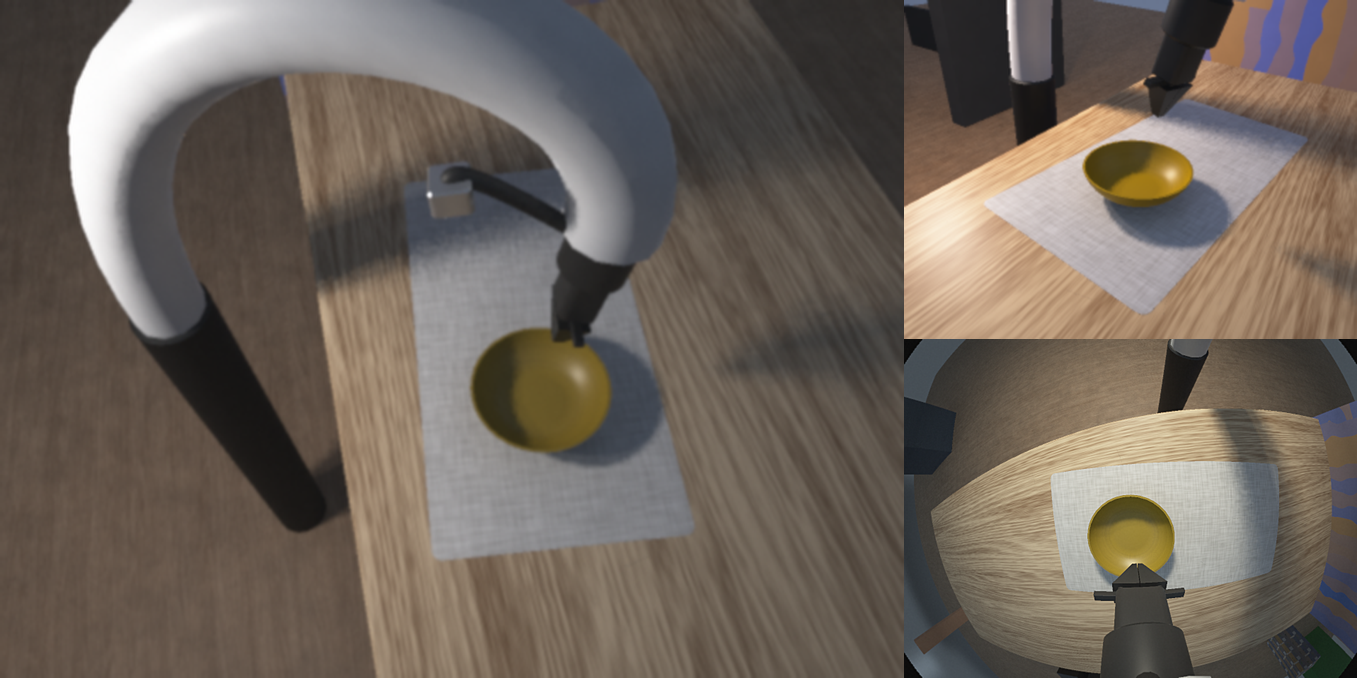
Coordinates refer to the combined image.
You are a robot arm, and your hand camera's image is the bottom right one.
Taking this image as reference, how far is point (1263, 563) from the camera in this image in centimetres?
27.0

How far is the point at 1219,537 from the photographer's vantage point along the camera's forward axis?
274 mm

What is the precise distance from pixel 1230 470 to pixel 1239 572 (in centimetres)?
20.8

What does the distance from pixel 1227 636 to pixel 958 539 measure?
87.2 centimetres

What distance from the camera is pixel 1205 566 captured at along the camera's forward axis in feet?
0.923

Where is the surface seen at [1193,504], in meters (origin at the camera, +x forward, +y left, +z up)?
(0.272, -0.107, 0.007)

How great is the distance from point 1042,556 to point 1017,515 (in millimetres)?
105

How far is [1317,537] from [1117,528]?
1.798 feet

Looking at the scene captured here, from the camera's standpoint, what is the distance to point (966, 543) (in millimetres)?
335

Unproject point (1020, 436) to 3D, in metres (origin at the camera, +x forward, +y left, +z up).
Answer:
(0.952, 0.794, 0.527)

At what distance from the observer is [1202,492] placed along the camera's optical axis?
26.8 cm

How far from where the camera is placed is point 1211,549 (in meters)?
0.277

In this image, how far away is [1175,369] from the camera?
0.892ft

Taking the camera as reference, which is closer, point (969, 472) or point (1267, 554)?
point (1267, 554)

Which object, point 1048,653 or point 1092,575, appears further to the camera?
point 1048,653

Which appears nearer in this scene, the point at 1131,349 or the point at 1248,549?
the point at 1248,549

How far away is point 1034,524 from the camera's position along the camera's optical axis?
0.989 feet
